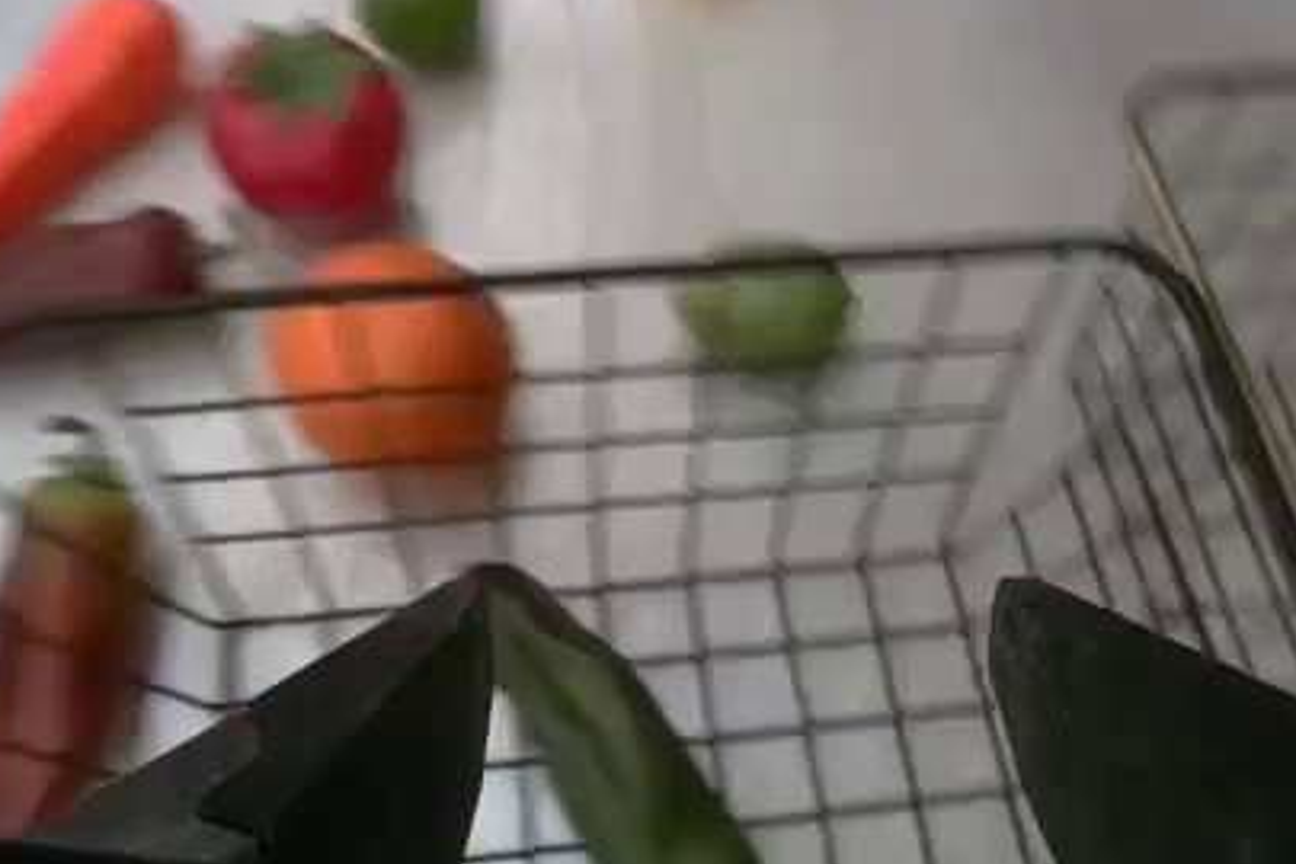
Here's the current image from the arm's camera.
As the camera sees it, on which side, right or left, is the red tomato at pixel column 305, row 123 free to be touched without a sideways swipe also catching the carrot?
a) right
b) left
a

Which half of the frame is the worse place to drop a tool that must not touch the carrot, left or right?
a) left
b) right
a

